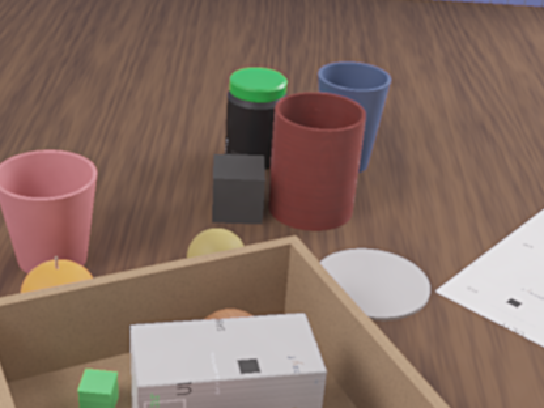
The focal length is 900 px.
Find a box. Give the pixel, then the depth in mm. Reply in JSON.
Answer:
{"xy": [228, 379], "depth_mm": 556}

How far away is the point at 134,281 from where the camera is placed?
2.185 ft

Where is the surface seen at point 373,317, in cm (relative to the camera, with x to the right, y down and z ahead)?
(8.6, 9.6, 75.8)

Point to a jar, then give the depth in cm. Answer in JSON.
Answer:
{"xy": [253, 111], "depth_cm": 93.0}

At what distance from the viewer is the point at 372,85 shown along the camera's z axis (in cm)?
98.0

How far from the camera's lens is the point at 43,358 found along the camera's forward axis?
664 millimetres

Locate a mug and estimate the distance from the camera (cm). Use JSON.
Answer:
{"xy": [315, 160], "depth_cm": 83.6}

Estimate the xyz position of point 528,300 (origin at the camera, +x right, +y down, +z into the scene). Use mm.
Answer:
(228, 85, 800)

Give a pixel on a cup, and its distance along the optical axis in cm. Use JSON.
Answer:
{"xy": [47, 217], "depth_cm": 73.9}

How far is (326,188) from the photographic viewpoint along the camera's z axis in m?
0.853

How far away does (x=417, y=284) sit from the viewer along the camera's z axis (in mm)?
803

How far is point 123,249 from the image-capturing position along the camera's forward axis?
82.8cm

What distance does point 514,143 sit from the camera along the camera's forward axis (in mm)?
1071

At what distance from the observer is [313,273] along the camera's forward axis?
690mm
